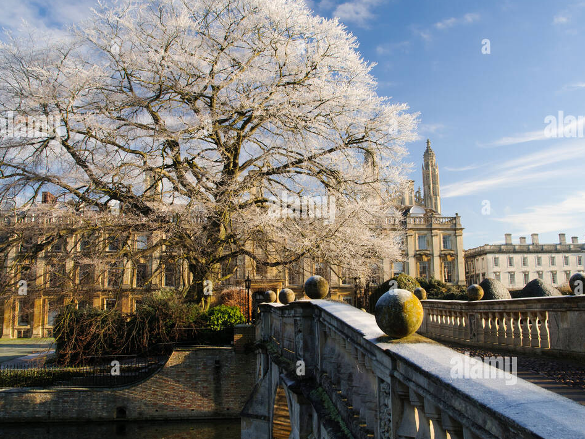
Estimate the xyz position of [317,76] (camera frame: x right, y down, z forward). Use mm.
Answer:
(956, -5454, 17789)

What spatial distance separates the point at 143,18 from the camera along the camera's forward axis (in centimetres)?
1671

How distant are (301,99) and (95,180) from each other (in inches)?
305

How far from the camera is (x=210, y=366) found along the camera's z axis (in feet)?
53.7

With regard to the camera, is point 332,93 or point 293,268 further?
point 293,268

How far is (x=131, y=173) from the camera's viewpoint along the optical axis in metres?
16.5

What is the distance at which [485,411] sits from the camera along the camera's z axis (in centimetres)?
195

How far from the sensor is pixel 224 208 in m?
16.1

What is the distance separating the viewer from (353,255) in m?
17.6

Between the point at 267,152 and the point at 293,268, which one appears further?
the point at 293,268

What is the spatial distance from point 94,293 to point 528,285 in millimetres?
13855

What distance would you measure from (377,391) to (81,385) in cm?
1600

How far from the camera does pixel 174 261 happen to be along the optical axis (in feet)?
55.8

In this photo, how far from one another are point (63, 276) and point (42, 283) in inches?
36.5

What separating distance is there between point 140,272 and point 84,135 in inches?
256

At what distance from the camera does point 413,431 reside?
2.92 metres

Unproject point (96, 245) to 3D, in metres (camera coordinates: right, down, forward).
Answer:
(-6.64, 0.88, 15.66)

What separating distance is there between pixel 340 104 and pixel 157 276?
31.1ft

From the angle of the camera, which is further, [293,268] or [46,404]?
[293,268]

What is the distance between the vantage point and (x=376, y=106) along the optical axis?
18424mm

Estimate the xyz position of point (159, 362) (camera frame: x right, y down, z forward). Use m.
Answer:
(-5.01, 5.41, 17.19)
